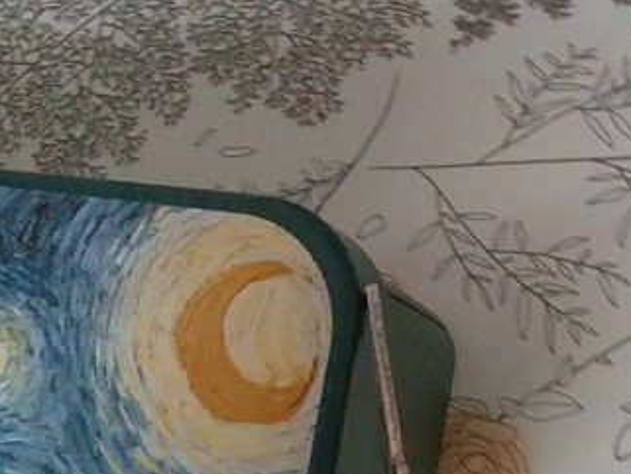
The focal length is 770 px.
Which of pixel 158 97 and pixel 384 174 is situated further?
pixel 158 97

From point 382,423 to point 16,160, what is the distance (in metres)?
0.149

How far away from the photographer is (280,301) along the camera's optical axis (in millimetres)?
91

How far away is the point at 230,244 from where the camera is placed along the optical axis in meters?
0.095

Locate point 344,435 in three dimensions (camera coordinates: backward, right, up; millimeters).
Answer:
(-87, 3, -23)

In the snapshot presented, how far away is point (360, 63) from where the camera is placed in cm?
18.1

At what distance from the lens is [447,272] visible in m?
0.162

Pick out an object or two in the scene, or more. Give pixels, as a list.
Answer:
- key [394, 414]

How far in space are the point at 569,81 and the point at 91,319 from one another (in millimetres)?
112

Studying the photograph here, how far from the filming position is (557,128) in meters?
0.161

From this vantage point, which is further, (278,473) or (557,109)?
(557,109)

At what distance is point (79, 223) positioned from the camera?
0.103 meters

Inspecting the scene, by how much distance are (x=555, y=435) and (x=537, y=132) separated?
6.4 centimetres

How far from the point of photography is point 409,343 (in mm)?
120

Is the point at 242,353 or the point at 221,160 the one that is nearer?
the point at 242,353

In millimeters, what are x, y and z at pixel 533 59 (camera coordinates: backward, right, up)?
(-166, 47, 38)

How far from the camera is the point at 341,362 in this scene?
0.088m
